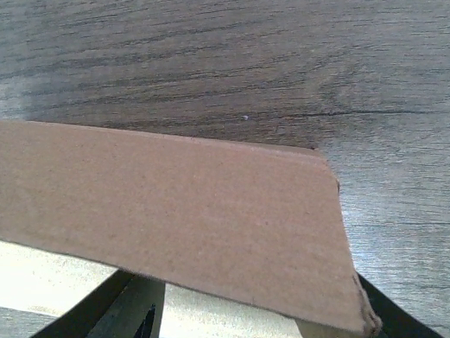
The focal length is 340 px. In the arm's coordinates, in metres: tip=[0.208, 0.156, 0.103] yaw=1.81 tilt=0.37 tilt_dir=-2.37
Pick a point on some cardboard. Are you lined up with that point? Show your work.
Cardboard: pixel (232, 221)
Going straight down, the gripper lands at: (268, 190)
Error right in the image ≈ 0.001 m
Error up in the image ≈ 0.016 m (measured parallel to the ground, though from here the point appears below the landing spot)
Image right, in the arm's axes = (cos(yaw), sin(yaw)) = (cos(1.81), sin(1.81)) = (-0.237, 0.972)
Image up, in the arm's axes = (-sin(yaw), cos(yaw)) = (-0.972, -0.237)
Move = error right × image right + error up × image up = 0.001 × (-0.237, 0.972) + 0.016 × (-0.972, -0.237) = (-0.016, -0.003) m
New position = tip + move = (0.208, 0.156) + (-0.016, -0.003) = (0.192, 0.153) m
Length of the move = √((-0.016)² + (-0.003)²) = 0.016 m
Lined up (within 0.02 m)? 0.016 < 0.02, so yes
